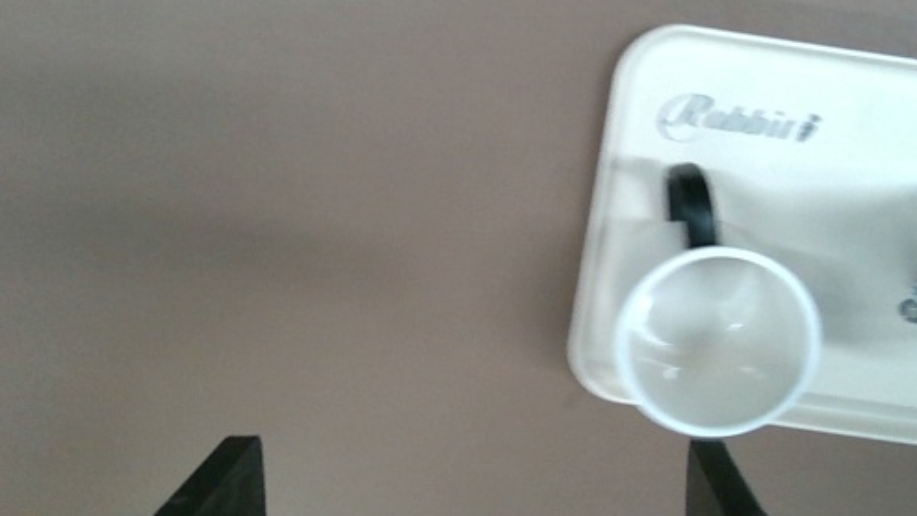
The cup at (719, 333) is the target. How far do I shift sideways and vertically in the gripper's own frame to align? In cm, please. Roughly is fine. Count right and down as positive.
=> +13, +4
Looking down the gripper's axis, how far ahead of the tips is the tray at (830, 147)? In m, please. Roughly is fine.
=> 0.25
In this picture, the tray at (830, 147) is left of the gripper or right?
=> right
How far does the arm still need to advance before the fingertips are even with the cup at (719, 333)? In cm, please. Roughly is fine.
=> 26
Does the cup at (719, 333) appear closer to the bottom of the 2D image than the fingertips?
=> no
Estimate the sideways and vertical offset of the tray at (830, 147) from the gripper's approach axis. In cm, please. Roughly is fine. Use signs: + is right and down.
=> +18, -7
